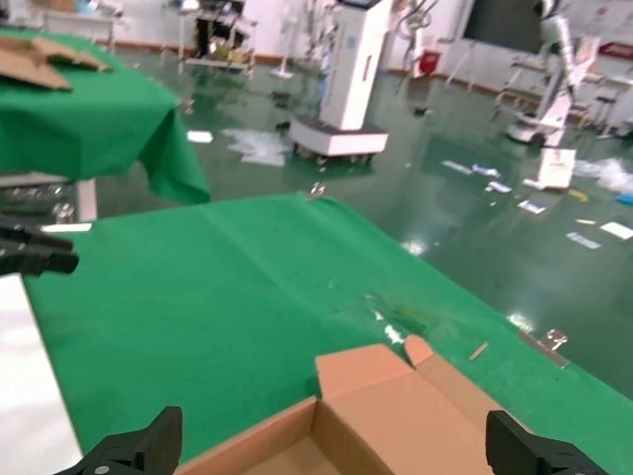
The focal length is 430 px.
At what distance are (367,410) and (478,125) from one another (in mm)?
5239

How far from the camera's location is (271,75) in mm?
5199

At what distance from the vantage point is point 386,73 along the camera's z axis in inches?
259.02

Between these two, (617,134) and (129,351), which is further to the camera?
(617,134)

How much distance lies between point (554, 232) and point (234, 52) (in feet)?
12.716

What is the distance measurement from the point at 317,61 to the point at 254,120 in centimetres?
223.7

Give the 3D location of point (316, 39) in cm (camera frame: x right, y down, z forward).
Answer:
(-0.1, -249.5, 535.9)

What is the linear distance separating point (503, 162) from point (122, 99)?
355.8cm

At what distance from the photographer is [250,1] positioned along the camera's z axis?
5055mm

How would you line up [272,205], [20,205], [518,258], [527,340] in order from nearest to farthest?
[527,340] < [272,205] < [20,205] < [518,258]

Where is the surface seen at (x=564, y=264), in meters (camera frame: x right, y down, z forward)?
(1.440, 0.155, 2.485)

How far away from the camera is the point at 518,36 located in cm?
564.0

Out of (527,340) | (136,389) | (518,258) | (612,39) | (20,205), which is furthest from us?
(612,39)

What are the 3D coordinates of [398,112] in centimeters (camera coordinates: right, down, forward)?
(95.1, -145.7, 499.2)

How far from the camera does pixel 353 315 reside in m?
0.602

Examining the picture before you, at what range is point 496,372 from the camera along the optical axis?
0.559m

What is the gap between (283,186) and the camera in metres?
2.640

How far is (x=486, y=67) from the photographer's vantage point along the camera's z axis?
20.128 feet

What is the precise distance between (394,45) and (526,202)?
4.152m

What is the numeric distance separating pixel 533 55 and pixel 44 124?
19.966 ft

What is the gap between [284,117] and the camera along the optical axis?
12.839 ft

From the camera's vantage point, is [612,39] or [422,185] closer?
[422,185]

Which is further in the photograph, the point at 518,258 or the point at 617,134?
the point at 617,134
